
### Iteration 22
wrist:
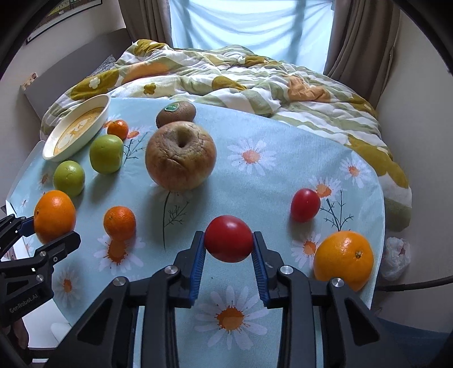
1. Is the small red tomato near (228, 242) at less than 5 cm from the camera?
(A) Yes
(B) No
B
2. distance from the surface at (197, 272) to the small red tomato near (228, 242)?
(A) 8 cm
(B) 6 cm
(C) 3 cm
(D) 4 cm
C
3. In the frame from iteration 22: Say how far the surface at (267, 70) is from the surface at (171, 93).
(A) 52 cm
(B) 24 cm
A
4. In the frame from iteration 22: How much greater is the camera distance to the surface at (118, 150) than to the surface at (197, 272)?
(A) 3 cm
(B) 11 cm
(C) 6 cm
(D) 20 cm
B

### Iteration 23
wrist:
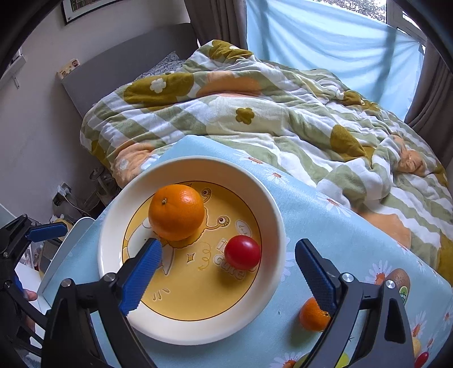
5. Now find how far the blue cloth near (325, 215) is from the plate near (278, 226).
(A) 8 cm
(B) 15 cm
A
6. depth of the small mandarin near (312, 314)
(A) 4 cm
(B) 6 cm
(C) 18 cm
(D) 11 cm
D
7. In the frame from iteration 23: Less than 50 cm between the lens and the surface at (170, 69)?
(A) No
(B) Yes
A

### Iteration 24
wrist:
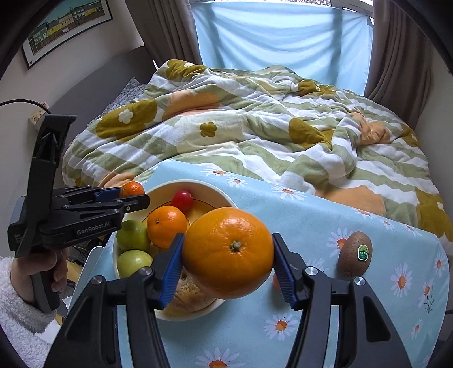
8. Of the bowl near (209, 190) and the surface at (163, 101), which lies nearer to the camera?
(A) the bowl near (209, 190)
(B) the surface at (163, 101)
A
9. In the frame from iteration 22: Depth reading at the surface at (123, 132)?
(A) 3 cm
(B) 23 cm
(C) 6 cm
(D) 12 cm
B
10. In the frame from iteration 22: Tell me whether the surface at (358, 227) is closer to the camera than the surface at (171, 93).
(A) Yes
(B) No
A
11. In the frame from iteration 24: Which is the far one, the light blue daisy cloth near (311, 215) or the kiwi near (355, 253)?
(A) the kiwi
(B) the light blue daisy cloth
B
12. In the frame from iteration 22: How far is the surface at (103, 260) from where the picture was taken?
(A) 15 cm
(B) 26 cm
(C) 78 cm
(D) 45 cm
A
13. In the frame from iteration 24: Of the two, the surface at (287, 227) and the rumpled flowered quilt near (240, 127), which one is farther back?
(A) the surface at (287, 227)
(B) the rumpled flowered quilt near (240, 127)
B
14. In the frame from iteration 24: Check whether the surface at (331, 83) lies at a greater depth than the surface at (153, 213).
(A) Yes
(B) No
A
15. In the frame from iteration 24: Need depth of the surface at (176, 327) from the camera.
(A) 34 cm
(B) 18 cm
B
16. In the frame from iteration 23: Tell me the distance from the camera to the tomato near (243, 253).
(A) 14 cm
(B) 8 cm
A
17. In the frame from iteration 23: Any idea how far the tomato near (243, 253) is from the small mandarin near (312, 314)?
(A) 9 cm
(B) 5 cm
A
